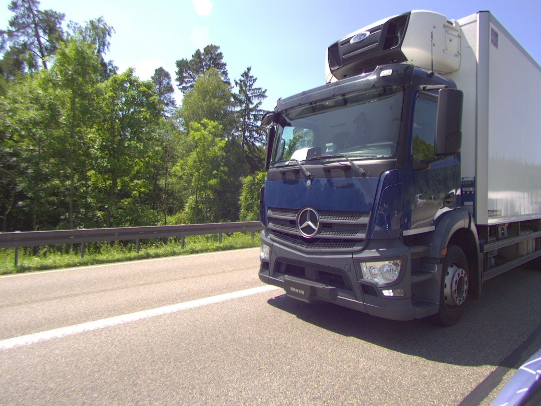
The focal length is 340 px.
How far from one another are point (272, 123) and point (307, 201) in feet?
4.45

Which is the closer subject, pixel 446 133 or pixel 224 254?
pixel 446 133

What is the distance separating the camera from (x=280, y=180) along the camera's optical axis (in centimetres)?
478

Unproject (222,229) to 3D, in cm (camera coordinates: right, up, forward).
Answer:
(-146, -76, 1035)

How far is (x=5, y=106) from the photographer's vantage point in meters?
16.8

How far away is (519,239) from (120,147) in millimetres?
17109

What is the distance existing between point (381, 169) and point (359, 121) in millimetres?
1984

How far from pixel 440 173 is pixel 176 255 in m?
6.81

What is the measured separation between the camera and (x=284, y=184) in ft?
15.3

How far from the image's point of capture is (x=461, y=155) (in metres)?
4.90

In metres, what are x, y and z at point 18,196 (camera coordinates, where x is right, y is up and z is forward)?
(-16.42, 0.38, 21.62)

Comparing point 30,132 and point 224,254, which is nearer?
point 224,254

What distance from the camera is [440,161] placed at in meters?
4.02

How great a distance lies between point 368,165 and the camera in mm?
3737

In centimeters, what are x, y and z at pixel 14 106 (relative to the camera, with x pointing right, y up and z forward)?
(-1166, 422, 1508)

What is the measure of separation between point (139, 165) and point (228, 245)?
40.9 feet

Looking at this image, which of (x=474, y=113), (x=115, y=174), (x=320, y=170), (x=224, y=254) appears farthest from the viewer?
(x=115, y=174)

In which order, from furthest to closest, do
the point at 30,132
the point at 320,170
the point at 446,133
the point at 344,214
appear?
the point at 30,132
the point at 320,170
the point at 344,214
the point at 446,133

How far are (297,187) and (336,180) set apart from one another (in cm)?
62

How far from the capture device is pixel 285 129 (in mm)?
5154

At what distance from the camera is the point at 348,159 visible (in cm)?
397

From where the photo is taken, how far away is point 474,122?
4.78 metres

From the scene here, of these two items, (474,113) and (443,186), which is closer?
(443,186)
